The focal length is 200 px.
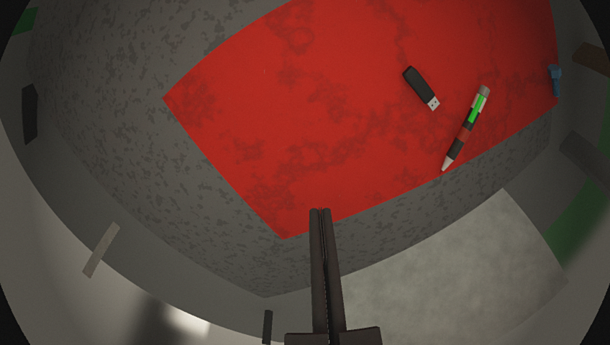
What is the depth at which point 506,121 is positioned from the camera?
174 millimetres

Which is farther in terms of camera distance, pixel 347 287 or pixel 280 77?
pixel 347 287

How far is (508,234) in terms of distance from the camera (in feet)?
1.220

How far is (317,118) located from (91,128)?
13.07 inches

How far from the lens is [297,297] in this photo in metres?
1.927

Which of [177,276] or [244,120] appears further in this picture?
[177,276]

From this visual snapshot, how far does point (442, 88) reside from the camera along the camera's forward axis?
0.162 m

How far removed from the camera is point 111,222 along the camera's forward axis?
4.370 feet

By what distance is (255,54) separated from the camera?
0.497 ft

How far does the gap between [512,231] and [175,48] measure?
855 millimetres

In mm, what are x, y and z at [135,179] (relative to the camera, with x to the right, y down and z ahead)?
(-253, 10, 227)

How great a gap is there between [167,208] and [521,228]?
89.2cm

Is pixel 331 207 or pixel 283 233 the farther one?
pixel 283 233

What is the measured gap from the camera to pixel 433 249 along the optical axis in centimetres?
54.6

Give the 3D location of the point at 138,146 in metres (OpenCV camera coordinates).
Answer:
(-0.216, -0.033, 0.198)

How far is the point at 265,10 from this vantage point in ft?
0.423

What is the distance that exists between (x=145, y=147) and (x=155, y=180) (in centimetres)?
5.2
